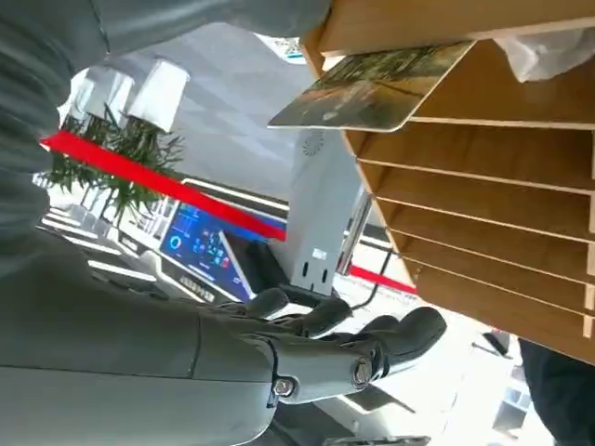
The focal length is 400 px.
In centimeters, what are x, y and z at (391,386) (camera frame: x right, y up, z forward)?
(132.4, -228.7, 553.9)

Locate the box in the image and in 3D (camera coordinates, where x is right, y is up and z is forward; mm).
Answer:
(575, 231), at (103, -3, 142)

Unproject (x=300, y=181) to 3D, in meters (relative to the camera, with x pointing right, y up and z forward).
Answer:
(0.013, 0.144, 1.404)

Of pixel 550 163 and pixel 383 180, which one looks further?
pixel 383 180

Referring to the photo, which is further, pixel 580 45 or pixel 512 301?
pixel 512 301

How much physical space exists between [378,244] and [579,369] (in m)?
5.749

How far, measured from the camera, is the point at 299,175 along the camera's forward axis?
142.1 centimetres

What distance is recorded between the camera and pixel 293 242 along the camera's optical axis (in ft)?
4.426

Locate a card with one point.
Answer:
(369, 88)

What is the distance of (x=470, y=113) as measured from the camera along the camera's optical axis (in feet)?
0.437

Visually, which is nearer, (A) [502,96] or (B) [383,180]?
(A) [502,96]

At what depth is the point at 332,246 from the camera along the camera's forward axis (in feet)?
4.562

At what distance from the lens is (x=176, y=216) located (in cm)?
953.0

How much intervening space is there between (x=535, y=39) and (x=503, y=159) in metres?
0.046

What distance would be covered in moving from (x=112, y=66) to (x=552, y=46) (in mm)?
3912

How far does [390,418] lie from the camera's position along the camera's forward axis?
535.4 cm

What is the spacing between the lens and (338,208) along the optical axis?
137.9cm

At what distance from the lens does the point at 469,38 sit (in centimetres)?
11.3

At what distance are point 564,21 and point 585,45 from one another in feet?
0.078
